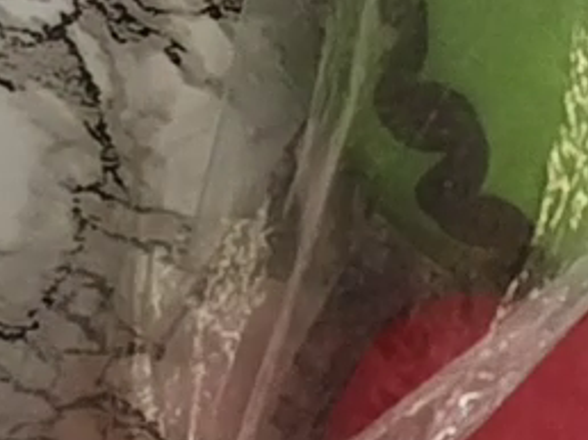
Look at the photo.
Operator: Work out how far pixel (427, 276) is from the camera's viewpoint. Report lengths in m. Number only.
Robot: 0.10
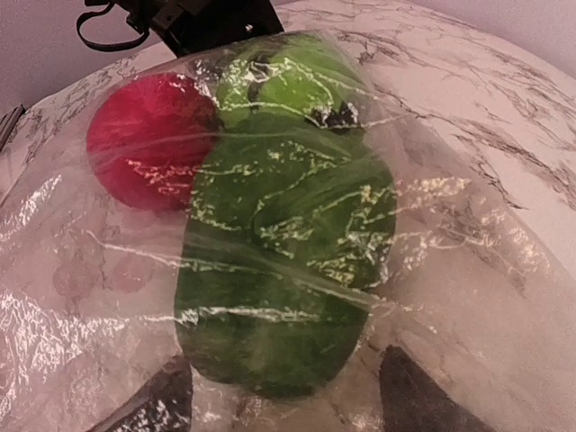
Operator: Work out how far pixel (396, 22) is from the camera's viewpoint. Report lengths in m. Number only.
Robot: 0.35
